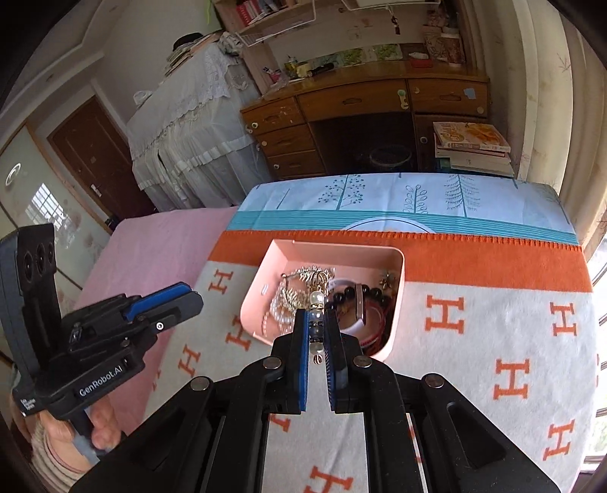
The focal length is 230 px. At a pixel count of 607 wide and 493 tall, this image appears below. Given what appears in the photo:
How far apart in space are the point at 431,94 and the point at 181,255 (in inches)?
44.66

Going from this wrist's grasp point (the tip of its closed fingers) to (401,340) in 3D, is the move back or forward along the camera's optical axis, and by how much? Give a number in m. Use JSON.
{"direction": "forward", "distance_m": 0.103}

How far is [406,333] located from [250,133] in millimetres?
1289

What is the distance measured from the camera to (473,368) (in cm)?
18.2

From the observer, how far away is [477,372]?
177 millimetres

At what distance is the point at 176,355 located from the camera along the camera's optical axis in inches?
12.82

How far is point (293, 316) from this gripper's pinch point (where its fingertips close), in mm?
161

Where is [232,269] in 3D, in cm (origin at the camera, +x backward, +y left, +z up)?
(-39.2, 14.4, -1.5)

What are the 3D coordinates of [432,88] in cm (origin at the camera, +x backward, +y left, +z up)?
(-63.0, -45.9, 67.1)

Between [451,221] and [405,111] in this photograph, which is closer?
[451,221]

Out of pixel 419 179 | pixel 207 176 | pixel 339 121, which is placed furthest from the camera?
pixel 207 176

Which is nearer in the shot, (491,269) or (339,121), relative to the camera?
(491,269)

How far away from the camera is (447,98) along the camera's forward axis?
2.080ft

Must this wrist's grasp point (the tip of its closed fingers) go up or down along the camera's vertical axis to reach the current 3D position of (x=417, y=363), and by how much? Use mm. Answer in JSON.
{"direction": "down", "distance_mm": 71}

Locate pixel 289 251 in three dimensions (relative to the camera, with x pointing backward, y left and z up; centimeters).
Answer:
(-33.1, 3.5, 1.4)

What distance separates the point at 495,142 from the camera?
1.625 feet

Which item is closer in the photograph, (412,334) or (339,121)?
(412,334)

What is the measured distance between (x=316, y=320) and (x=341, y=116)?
41.33 inches

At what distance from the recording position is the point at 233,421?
0.05 meters

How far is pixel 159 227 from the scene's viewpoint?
961 millimetres

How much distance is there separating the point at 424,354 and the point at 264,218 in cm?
36.7

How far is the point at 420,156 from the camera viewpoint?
0.93 metres

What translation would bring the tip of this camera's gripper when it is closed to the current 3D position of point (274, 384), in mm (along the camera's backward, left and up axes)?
(54, 15, -8)

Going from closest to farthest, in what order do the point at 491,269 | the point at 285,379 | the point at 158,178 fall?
1. the point at 285,379
2. the point at 491,269
3. the point at 158,178

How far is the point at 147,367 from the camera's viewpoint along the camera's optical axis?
49.6 centimetres

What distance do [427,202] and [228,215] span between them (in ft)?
2.08

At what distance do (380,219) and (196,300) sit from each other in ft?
0.93
